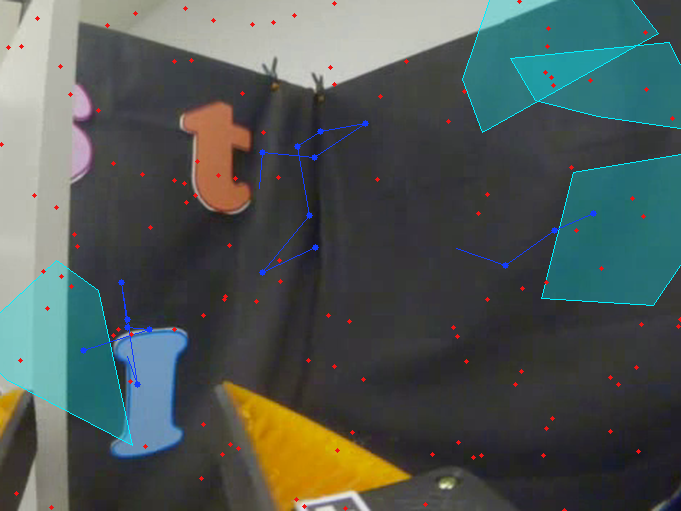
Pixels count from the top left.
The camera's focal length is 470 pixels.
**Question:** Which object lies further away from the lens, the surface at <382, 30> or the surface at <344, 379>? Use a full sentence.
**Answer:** Out of the surface at <382, 30> and the surface at <344, 379>, the one further from the camera is the surface at <382, 30>.

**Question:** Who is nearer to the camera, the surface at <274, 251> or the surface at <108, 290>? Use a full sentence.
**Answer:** The surface at <274, 251> and the surface at <108, 290> differ in depth, and the closer of them is the surface at <108, 290>.

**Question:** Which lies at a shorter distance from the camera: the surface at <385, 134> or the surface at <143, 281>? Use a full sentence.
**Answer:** Comparing the surface at <385, 134> and the surface at <143, 281>, the smaller distance from the camera belongs to the surface at <143, 281>.

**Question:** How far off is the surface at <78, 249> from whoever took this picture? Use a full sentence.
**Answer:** The range from the camera to the surface at <78, 249> is 25.2 inches.

